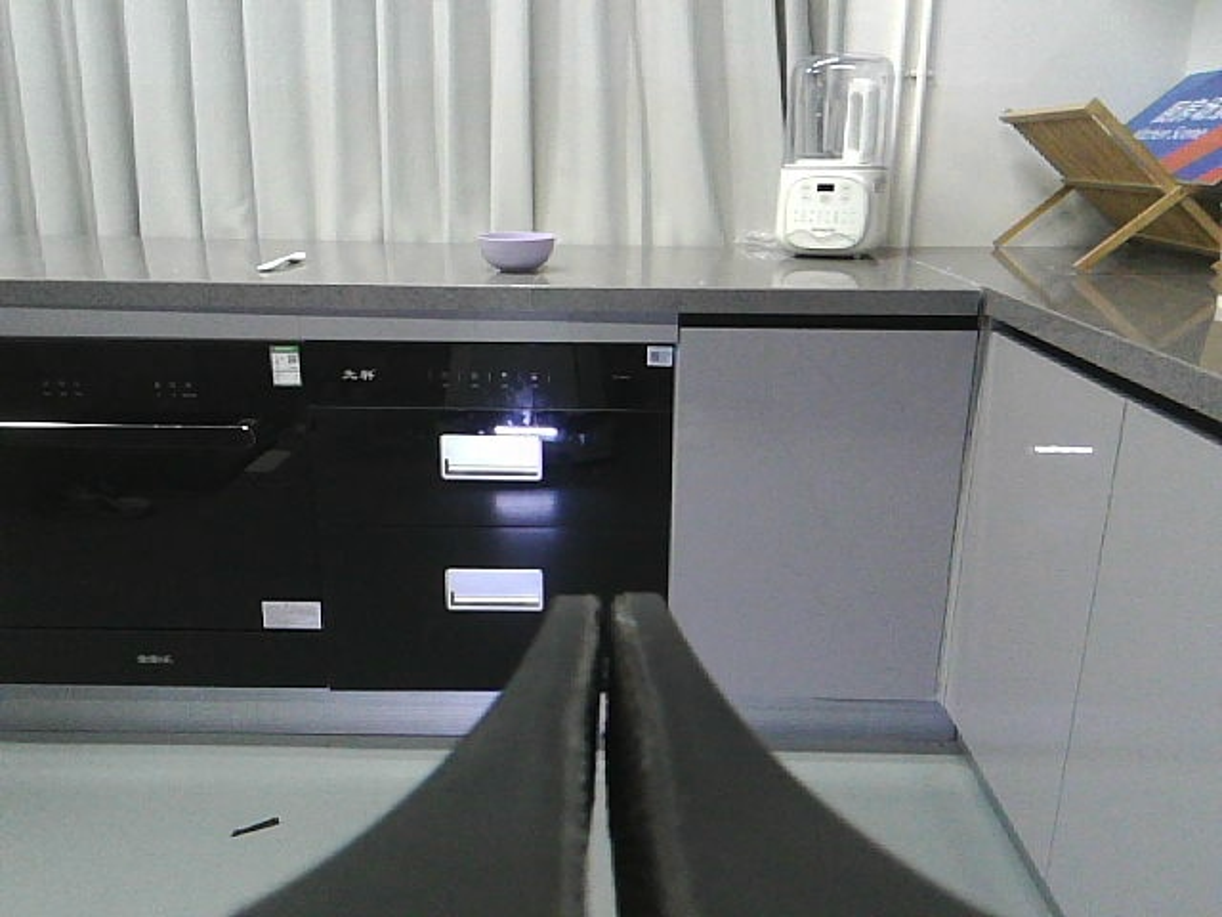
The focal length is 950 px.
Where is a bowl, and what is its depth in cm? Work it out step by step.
Position in the image: (518, 251)
Edge pixels: (482, 252), (552, 252)
Size in pixels = 552 - 482 = 70 px
Actual size ~ 11.5 cm
Distance = focal length * actual size / size in pixels = 950 * 11.5 / 70 = 156.1 cm
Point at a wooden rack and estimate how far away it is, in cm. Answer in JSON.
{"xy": [1117, 172], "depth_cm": 163.1}
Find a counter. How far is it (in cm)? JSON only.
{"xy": [575, 287], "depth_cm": 143.9}
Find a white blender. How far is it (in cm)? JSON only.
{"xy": [835, 161], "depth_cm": 176.9}
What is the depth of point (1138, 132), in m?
1.855
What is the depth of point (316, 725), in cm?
170.8
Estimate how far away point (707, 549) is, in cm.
158.1
